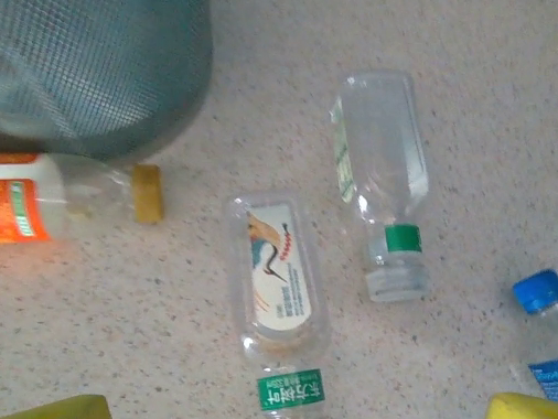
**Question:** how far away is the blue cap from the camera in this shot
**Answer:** Approx. 292 millimeters.

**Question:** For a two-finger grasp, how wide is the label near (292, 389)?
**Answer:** Approx. 18 millimeters.

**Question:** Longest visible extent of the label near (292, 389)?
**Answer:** Approx. 37 millimeters.

